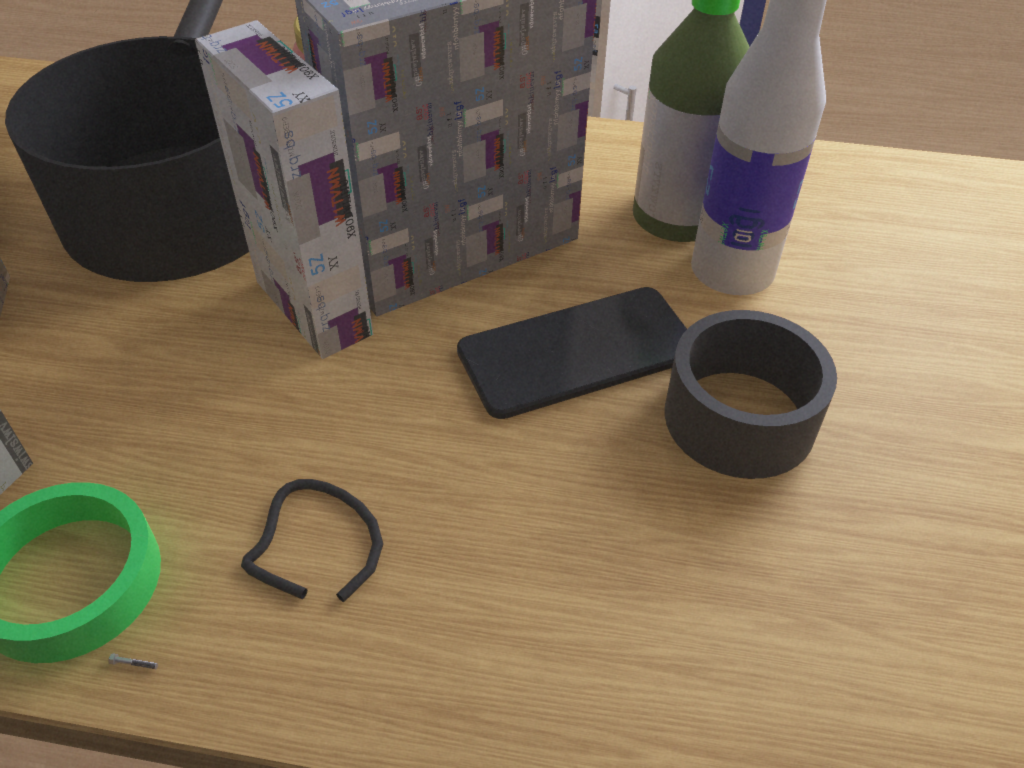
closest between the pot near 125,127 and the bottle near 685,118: the bottle
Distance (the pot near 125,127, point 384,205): 0.29 m
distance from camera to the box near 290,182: 0.50 m
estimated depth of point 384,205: 0.57 m
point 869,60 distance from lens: 2.61 m
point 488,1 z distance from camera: 0.51 m
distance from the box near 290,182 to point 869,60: 2.53 m
